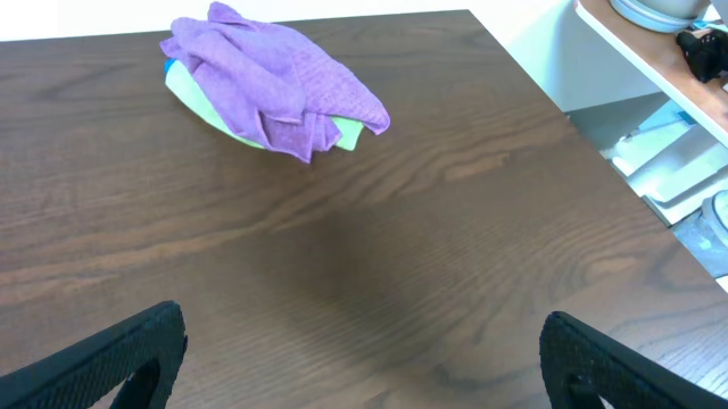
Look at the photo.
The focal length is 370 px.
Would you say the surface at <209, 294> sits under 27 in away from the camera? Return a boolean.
True

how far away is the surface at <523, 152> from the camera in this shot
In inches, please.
That's 20.5 in.

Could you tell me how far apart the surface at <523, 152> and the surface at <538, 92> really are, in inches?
Around 6.2 in, point to point.

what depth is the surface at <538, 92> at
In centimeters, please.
61.0 cm or so.

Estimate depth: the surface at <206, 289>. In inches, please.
About 13.2 in.

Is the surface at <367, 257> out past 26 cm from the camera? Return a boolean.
True

